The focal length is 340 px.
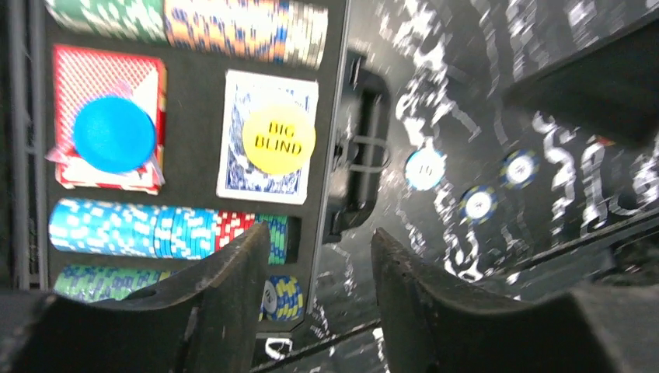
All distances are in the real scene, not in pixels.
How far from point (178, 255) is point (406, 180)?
216 millimetres

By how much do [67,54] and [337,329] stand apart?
1.076 feet

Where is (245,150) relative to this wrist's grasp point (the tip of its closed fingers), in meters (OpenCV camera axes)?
(-0.051, -0.045, 0.081)

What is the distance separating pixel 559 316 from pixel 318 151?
9.06 inches

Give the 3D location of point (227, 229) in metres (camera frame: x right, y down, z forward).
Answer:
(-0.071, 0.029, 0.248)

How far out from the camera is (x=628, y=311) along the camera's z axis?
0.107 ft

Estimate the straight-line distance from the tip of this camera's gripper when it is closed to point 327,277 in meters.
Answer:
0.203

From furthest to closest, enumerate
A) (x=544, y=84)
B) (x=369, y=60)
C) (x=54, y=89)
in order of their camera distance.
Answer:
(x=369, y=60)
(x=54, y=89)
(x=544, y=84)

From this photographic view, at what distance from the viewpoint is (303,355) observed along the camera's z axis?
0.355 metres

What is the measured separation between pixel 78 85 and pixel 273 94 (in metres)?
0.128

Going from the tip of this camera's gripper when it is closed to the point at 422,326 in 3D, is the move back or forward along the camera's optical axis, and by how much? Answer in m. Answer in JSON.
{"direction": "back", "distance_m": 0.077}

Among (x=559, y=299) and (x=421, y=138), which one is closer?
(x=559, y=299)

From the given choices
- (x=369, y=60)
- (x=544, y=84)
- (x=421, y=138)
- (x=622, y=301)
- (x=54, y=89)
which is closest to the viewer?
(x=622, y=301)

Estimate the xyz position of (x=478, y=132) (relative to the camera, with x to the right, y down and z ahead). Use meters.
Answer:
(0.156, -0.058, 0.337)

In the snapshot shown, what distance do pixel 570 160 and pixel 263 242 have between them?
0.369 m

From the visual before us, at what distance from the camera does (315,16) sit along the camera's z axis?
0.231 metres

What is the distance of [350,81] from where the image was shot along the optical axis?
0.850 ft

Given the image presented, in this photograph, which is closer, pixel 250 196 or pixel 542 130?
pixel 250 196

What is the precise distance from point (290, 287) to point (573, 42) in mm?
366

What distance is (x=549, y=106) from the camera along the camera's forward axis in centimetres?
18.3

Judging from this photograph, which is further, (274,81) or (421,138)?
(421,138)

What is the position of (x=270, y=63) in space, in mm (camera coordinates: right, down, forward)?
(-38, -91, 241)

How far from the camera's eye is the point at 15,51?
0.213 m

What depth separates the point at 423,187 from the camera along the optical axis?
336 millimetres

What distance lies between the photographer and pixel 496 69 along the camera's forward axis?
327 millimetres

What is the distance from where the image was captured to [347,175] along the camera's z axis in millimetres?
309

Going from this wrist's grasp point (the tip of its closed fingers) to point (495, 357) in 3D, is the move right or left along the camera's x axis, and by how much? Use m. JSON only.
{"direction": "right", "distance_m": 0.027}
